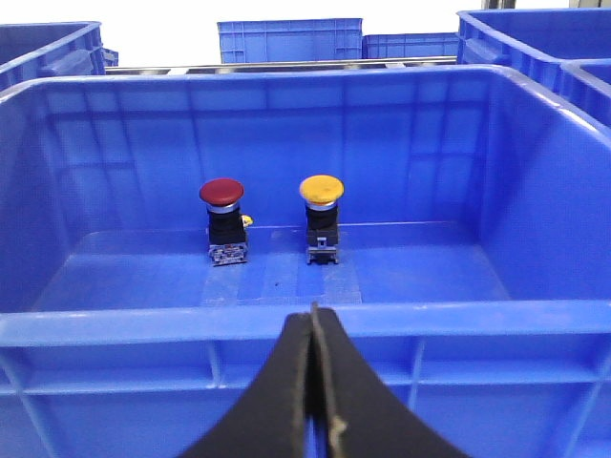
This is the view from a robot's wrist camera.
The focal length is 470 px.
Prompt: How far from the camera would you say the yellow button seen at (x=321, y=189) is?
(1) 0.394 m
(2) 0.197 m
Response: 1

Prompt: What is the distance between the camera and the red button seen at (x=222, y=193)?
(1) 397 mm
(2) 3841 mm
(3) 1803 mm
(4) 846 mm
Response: 1

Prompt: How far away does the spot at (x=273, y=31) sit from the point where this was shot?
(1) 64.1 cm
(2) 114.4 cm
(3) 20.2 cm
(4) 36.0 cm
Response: 2

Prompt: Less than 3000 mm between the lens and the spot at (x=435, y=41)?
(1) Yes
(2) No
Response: 1

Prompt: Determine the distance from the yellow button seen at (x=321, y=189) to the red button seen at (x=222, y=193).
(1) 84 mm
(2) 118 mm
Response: 1

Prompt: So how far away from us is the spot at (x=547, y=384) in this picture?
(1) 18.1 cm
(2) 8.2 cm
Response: 1

